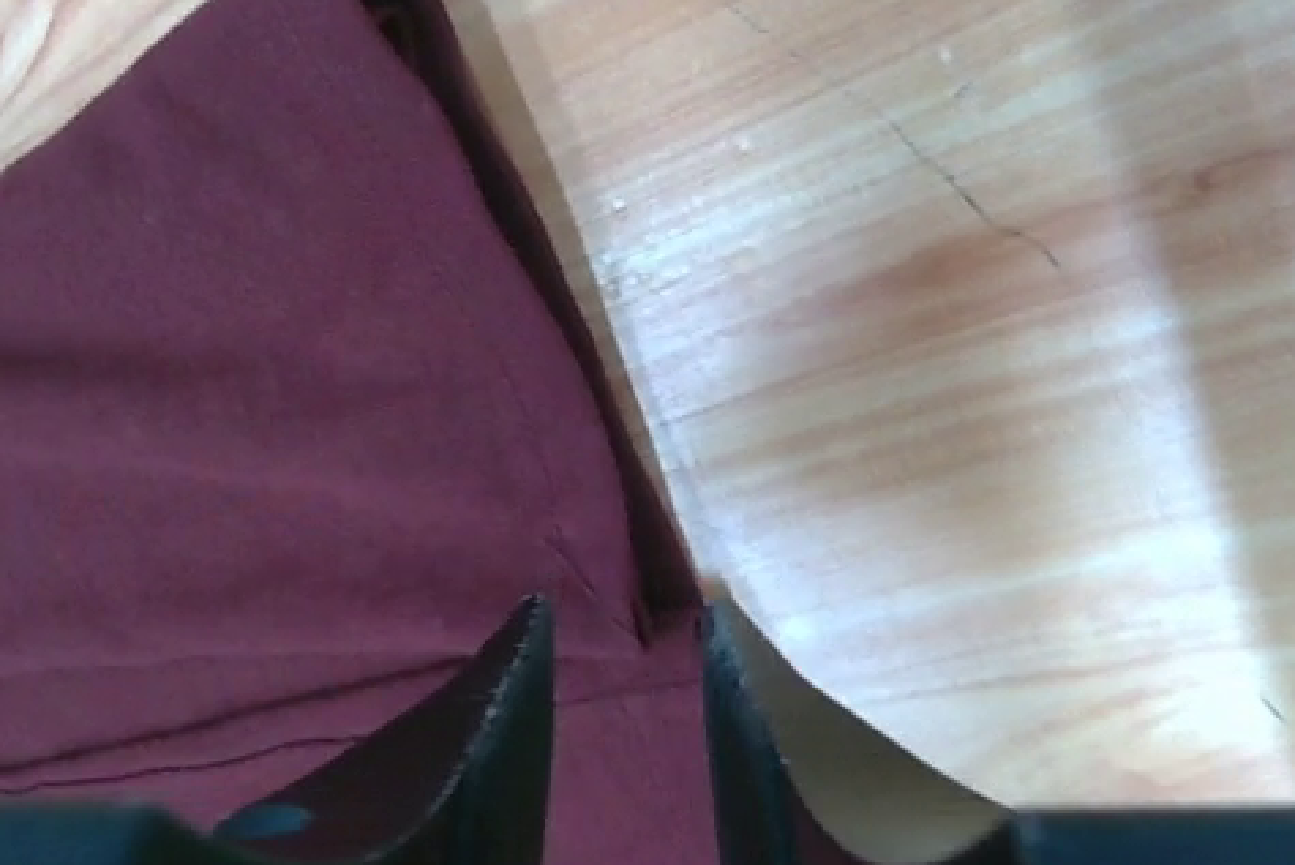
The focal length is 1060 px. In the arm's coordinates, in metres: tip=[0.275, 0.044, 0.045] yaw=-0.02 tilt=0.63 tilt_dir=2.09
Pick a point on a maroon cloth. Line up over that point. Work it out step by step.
Maroon cloth: at (186, 443)
Going straight down, the gripper lands at: (698, 547)
Gap right in the picture ≈ -0.100 m
Gap up in the picture ≈ 0.010 m
Picture right, in the arm's axes = (cos(yaw), sin(yaw)) = (cos(-0.02), sin(-0.02)) = (1.000, -0.020)
Picture up, in the arm's axes = (-sin(yaw), cos(yaw)) = (0.020, 1.000)
Move = gap right × picture right + gap up × picture up = -0.100 × (1.000, -0.020) + 0.010 × (0.020, 1.000) = (-0.100, 0.012) m
Target = tip + move = (0.275, 0.044) + (-0.100, 0.012) = (0.175, 0.056) m
Distance to move = √((-0.100)² + 0.012²) = 0.101 m
Lined up to begin with (within 0.02 m)? 0.101 ≥ 0.02, so no
